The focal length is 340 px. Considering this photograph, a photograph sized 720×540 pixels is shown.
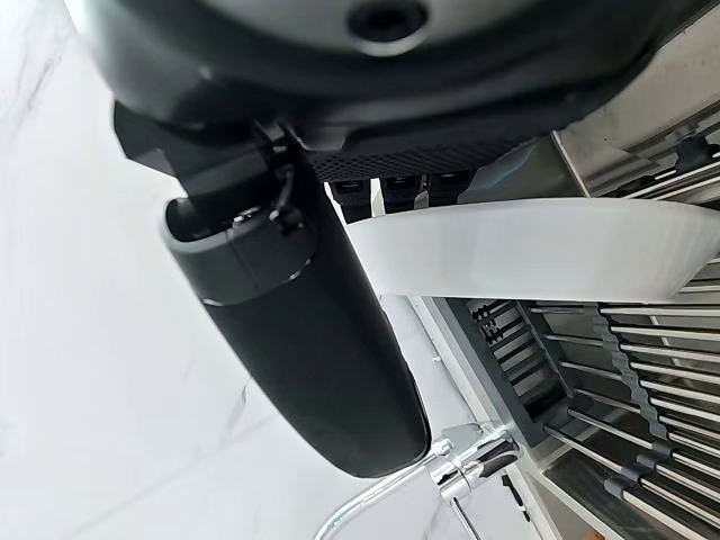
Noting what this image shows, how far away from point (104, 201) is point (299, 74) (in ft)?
1.774

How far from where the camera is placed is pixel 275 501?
0.455 m

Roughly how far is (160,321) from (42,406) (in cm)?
17.5

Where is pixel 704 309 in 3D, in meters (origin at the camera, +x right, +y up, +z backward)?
(0.210, -0.018, -0.203)

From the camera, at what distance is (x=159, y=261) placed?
1.513 ft

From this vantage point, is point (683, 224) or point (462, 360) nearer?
point (683, 224)

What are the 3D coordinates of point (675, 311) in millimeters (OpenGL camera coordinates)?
(203, -20, -216)

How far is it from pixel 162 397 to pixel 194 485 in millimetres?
122

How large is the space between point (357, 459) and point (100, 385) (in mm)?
496

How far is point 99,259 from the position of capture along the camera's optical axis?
1.475 ft

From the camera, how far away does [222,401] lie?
45.4cm

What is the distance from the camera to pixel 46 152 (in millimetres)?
454

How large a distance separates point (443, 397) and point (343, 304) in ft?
1.504

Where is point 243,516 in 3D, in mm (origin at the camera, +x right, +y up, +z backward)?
(-153, -314, -448)

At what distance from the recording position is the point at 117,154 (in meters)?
0.465

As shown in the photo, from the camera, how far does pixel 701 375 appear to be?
8.54 inches

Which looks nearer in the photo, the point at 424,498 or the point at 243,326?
the point at 243,326

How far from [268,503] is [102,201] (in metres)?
0.464

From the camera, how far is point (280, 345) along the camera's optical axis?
6.4 centimetres

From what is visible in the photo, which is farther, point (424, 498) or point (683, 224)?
point (424, 498)

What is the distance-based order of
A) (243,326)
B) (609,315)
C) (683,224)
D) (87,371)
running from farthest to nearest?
(87,371)
(609,315)
(683,224)
(243,326)

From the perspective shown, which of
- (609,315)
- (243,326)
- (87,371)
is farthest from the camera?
(87,371)

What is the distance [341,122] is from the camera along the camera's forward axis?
5.2 cm
